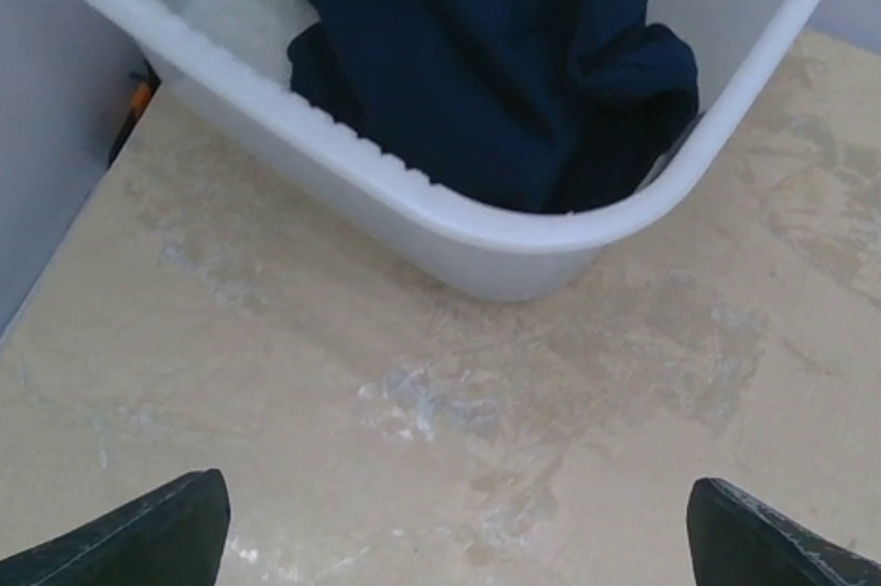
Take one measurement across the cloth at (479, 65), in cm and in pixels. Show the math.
Actual size ≈ 23.0 cm
Opposite edges: (292, 65), (695, 65)
Size in pixels = 695 − 292 = 403 px
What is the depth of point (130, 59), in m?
0.479
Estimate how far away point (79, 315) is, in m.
0.432
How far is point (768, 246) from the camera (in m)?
0.489
